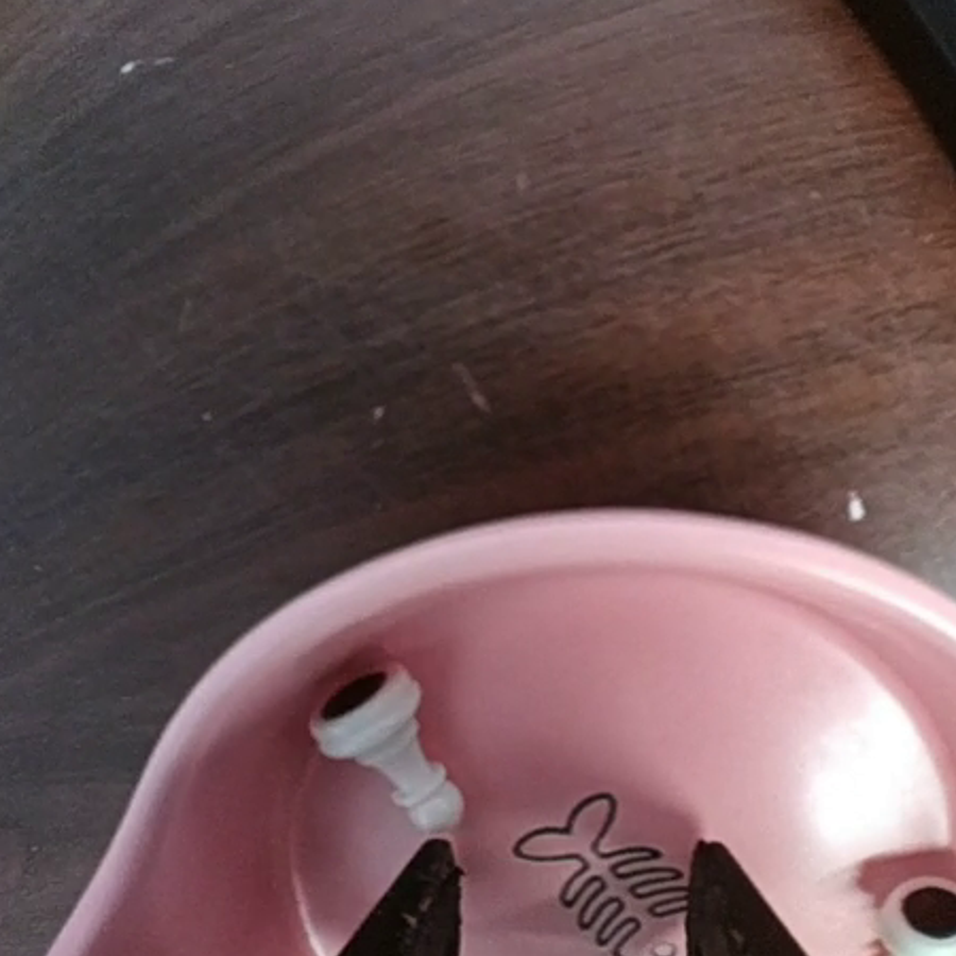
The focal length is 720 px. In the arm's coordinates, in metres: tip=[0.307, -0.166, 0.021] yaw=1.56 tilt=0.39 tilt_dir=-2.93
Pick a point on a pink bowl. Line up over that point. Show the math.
Pink bowl: at (748, 687)
Going straight down, the gripper lands at: (576, 865)
Error right in the image ≈ 0.023 m
Error up in the image ≈ 0.030 m
Image right, in the arm's axes = (cos(yaw), sin(yaw)) = (cos(1.56), sin(1.56)) = (0.011, 1.000)
Image up, in the arm's axes = (-sin(yaw), cos(yaw)) = (-1.000, 0.011)
Move = error right × image right + error up × image up = 0.023 × (0.011, 1.000) + 0.030 × (-1.000, 0.011) = (-0.030, 0.023) m
Target = tip + move = (0.307, -0.166) + (-0.030, 0.023) = (0.277, -0.143) m
Distance to move = √((-0.030)² + 0.023²) = 0.038 m
Lined up before the move (within 0.02 m)? 0.038 ≥ 0.02, so no
